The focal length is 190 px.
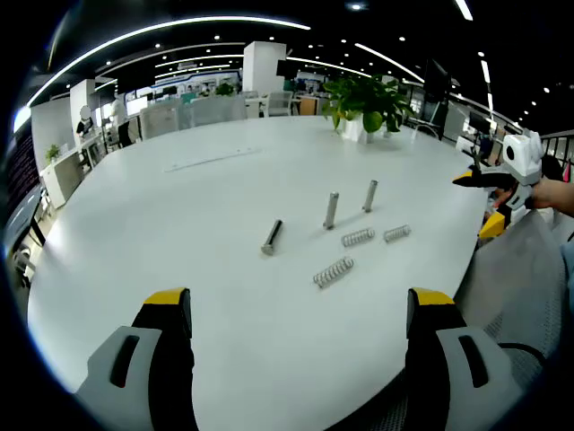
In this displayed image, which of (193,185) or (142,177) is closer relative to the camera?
(193,185)

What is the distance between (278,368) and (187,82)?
20.903 ft

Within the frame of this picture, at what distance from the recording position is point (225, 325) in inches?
5.94

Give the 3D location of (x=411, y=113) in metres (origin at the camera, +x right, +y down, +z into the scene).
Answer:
(0.438, -0.361, 0.548)

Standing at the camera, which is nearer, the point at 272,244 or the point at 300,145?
the point at 272,244

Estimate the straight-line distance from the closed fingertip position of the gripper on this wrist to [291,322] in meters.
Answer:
0.068

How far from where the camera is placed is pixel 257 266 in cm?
21.6

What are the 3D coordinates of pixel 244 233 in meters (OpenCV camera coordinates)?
(-0.070, 0.032, 0.260)

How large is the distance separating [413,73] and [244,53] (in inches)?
201.89

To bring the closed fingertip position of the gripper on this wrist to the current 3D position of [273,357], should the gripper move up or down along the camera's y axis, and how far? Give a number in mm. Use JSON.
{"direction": "down", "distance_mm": 72}

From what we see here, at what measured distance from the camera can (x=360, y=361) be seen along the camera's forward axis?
4.93 inches

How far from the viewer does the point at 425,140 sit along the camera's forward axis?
3.653ft

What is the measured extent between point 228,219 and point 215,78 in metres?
6.135

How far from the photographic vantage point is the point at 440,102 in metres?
1.178

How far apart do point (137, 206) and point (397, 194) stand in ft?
1.828

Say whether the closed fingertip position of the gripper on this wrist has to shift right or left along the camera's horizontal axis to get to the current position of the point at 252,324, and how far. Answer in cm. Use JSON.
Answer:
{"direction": "left", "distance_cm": 4.4}

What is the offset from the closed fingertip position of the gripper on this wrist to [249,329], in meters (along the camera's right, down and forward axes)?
(-0.046, 0.055, 0.035)

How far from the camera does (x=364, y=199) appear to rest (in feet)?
1.150

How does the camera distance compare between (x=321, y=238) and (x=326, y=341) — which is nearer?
(x=326, y=341)

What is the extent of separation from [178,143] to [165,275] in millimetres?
668

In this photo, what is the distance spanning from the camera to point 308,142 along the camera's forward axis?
0.644 meters

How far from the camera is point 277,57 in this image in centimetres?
399.6

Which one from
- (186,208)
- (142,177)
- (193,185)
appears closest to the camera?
(186,208)

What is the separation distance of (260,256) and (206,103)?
108.4 cm

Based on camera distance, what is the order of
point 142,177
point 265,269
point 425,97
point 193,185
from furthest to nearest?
point 425,97
point 142,177
point 193,185
point 265,269

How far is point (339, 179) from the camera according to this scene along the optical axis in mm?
416

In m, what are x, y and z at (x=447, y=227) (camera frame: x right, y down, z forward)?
(0.308, 0.036, 0.289)
